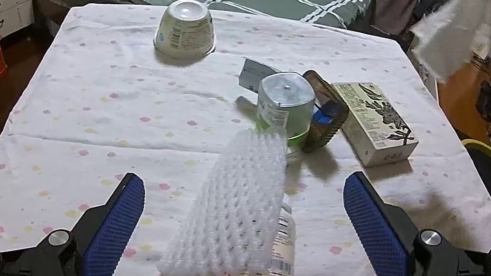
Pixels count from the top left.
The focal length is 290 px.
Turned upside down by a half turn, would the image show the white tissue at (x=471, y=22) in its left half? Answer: yes
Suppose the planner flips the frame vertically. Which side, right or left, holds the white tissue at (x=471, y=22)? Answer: right
